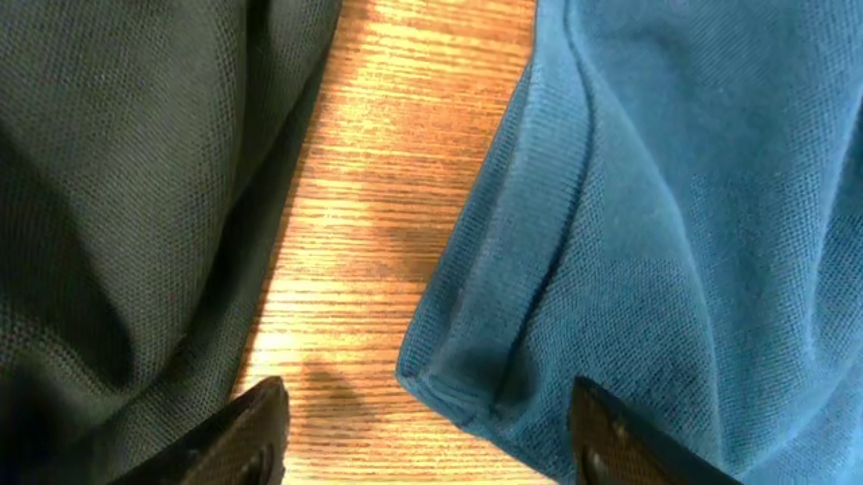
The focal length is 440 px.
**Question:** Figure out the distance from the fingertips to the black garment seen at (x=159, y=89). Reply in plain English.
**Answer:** Distance from the claw tips to the black garment seen at (x=159, y=89) is estimated at 0.080 m.

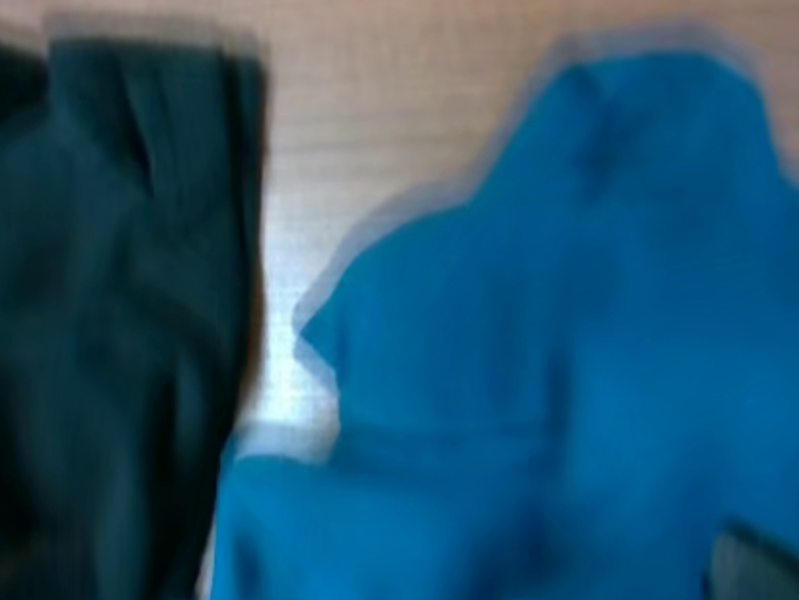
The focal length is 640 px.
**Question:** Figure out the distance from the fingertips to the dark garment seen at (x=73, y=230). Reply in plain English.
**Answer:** Distance from the claw tips to the dark garment seen at (x=73, y=230) is estimated at 0.166 m.

